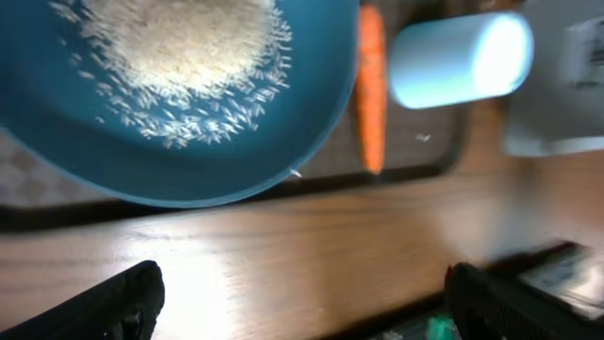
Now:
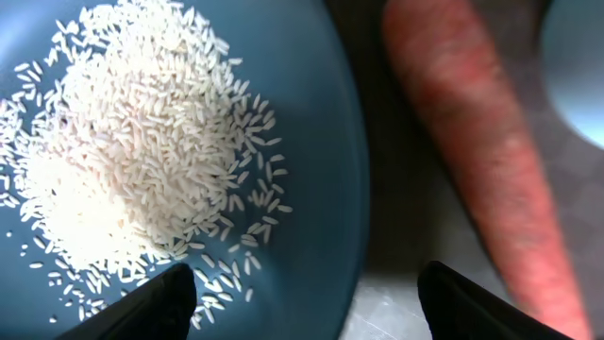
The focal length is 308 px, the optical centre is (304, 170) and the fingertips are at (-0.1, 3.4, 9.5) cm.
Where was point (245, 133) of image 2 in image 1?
[274, 38]
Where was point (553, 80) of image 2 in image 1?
[395, 65]
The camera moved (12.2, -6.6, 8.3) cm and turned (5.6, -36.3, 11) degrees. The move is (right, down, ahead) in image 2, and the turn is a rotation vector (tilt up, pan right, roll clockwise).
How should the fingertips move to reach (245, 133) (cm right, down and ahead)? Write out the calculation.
Match in image 1: (274, 38)
Lens distortion: small
Corrected for the turn = (274, 38) rotated by (-5.6, 36.3, -11) degrees = (456, 48)
Parallax in x = 456 − 245 = 211 px
Pixels from centre = 456 − 304 = 152 px
Depth = (focal length × move right − pixels from centre × move ahead) ÷ parallax = (308 × 12.2 − 152 × 8.3) ÷ 211 = (3757.6 − 1261.6) ÷ 211 = 2496 ÷ 211 = 11.8 cm
Right of the camera = (x − centre x) × depth ÷ focal length = (245 − 304) × 11.8 ÷ 308 = -2.3 cm
Down from the camera = (y − centre y) × depth ÷ focal length = (133 − 170) × 11.8 ÷ 308 = -1.4 cm
From the fingertips = (right, down, depth) − fingertips = (-2.3, -1.4, 11.8) − (-0.1, 3.4, 9.5) = (-2.2, -4.8, 2.3) cm
Between the fingers? no
